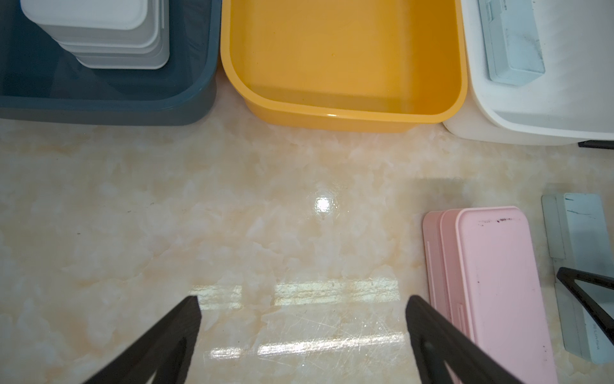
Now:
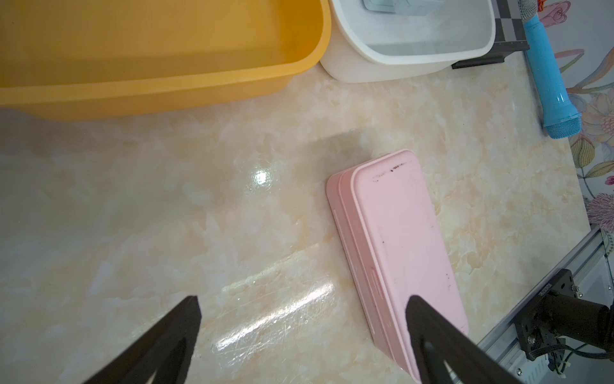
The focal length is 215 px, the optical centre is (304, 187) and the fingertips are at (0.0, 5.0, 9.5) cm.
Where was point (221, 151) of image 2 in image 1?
[347, 166]
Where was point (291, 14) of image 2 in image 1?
[427, 77]
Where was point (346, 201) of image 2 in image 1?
[446, 235]
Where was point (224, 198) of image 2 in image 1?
[341, 202]
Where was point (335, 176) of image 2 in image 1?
[435, 212]
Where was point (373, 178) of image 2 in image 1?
[479, 222]
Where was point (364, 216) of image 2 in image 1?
[464, 252]
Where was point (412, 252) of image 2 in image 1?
[506, 305]
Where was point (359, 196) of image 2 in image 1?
[462, 233]
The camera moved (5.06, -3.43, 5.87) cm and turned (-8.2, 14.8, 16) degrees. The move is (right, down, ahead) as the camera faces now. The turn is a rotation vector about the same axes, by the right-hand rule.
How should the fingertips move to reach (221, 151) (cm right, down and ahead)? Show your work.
In image 1: (347, 166)
Lens distortion: small
Corrected for the turn = (347, 166) rotated by (8.2, -14.8, -16) degrees = (280, 132)
Shift in x = 280 − 221 = 59 px
Pixels from centre = 280 − 304 = -24 px
Depth = (focal length × move right − pixels from centre × move ahead) / shift = (215 × 5.06 − (-24) × 5.87) / 59 = (1087.9 − (-140.88)) / 59 = 1228.78 / 59 = 20.8 cm
Right of the camera ≈ -8.1 cm
Down from the camera ≈ -3.2 cm
From the fingertips = (right, down, depth) − fingertips = (-8.1, -3.2, 20.8) − (0.0, 5.0, 9.5) = (-8.1, -8.2, 11.3) cm
Between the fingers? no
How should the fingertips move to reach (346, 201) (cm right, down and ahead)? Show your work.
In image 1: (446, 235)
Lens distortion: small
Corrected for the turn = (446, 235) rotated by (8.2, -14.8, -16) degrees = (379, 172)
Shift in x = 379 − 346 = 33 px
Pixels from centre = 379 − 304 = 75 px
Depth = (focal length × move right − pixels from centre × move ahead) / shift = (215 × 5.06 − 75 × 5.87) / 33 = (1087.9 − 440.25) / 33 = 647.65 / 33 = 19.6 cm
Right of the camera = (x − centre x) × depth / focal length = (346 − 304) × 19.6 / 215 = 3.8 cm
Down from the camera = (y − centre y) × depth / focal length = (201 − 187) × 19.6 / 215 = 1.3 cm
From the fingertips = (right, down, depth) − fingertips = (3.8, 1.3, 19.6) − (0.0, 5.0, 9.5) = (3.8, -3.7, 10.1) cm
Between the fingers? no
